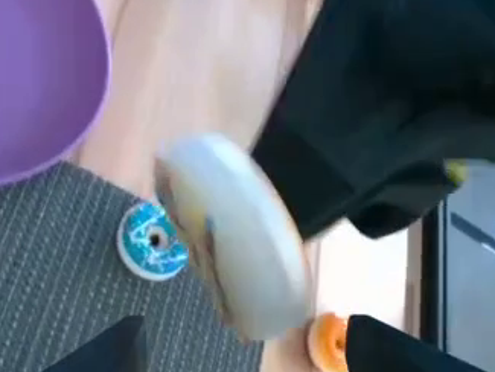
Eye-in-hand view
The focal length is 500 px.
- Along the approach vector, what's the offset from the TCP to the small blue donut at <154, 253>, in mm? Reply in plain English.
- Depth-wise, along the approach, the small blue donut at <154, 253> lies in front of the fingers by 195 mm.
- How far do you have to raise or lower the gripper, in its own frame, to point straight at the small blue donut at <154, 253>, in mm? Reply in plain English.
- For the arm to point straight at the small blue donut at <154, 253>, its up/down shift in the end effector's frame is 48 mm down.
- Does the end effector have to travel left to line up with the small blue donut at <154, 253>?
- yes
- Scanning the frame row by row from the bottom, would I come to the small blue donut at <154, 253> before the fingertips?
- No.
